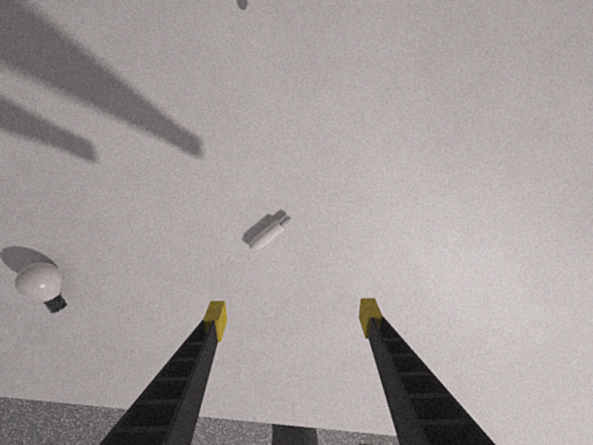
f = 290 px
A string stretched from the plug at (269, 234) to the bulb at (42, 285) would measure 7.7 inches.
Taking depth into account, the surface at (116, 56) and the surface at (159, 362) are 11.4 inches apart.
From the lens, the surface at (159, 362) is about 12.1 inches away.
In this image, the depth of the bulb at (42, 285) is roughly 9.5 inches.
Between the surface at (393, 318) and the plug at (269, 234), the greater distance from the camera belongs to the surface at (393, 318).
